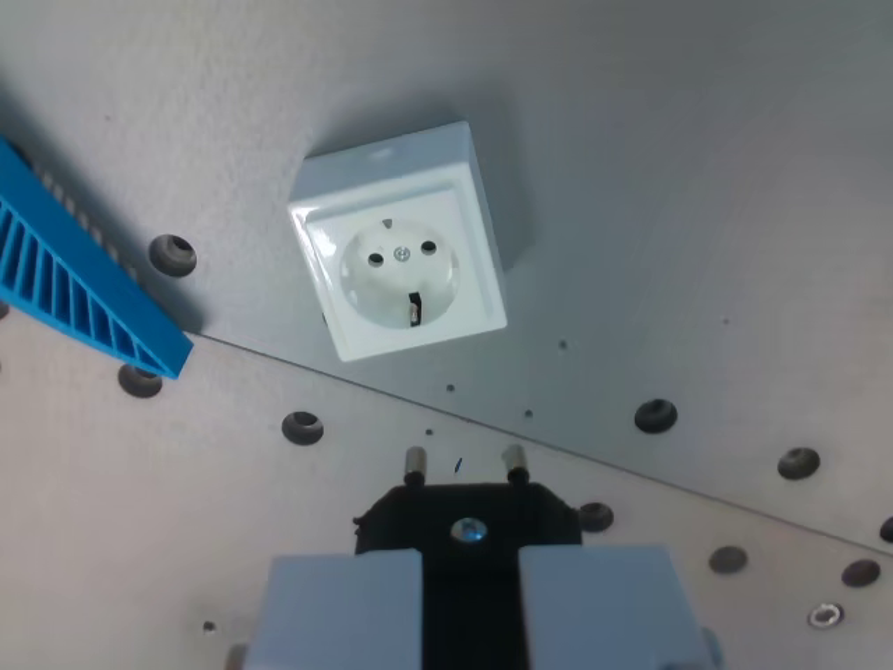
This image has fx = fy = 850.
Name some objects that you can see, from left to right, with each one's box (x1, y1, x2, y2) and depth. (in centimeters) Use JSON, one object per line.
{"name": "blue plastic part", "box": [0, 140, 193, 378], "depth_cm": 31.4}
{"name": "white power socket", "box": [289, 123, 506, 362], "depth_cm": 28.9}

